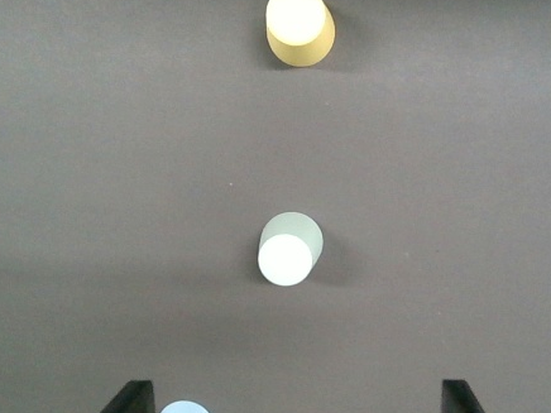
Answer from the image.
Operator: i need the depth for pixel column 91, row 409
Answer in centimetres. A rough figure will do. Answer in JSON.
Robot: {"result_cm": 66}
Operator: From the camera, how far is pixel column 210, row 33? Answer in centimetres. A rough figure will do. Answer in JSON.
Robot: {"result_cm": 57}
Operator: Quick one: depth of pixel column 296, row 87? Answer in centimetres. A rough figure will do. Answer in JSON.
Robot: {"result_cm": 57}
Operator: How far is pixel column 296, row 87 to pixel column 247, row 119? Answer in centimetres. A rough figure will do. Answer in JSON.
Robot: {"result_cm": 7}
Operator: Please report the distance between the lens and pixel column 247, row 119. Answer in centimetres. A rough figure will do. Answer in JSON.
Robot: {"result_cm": 58}
